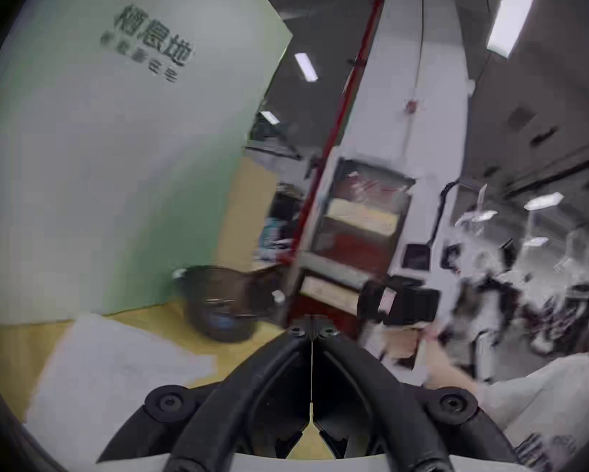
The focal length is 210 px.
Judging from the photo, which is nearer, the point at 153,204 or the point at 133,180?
the point at 133,180

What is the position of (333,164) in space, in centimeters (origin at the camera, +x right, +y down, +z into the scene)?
(26.9, -49.4, 135.2)

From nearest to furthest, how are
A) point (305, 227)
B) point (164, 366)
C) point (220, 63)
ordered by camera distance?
point (164, 366)
point (220, 63)
point (305, 227)

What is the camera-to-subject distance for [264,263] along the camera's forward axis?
5.482 feet

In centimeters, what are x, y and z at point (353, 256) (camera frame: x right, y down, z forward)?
(38.8, 13.6, 130.4)

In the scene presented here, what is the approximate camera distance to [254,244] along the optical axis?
129.0 centimetres

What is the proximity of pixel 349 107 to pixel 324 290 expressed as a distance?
1527 mm

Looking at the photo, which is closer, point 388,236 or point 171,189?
point 171,189

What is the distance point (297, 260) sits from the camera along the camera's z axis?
4.692 feet

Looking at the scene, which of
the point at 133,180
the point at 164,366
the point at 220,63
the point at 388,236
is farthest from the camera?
the point at 388,236

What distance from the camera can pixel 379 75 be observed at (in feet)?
4.615

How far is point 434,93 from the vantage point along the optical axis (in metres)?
1.239

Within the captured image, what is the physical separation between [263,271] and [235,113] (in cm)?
115.1

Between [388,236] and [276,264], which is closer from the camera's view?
[388,236]

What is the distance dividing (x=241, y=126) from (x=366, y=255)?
1.041 m

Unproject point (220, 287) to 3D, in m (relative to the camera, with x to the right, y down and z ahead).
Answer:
(-0.316, 0.222, 0.831)

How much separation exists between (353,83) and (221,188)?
1.621 metres

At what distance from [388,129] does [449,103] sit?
691 mm

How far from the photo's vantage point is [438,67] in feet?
3.887

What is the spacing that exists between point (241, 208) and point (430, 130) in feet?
5.176

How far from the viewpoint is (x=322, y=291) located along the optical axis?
1368mm

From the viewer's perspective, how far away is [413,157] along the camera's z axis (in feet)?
4.421

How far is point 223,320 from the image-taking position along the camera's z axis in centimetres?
56.1
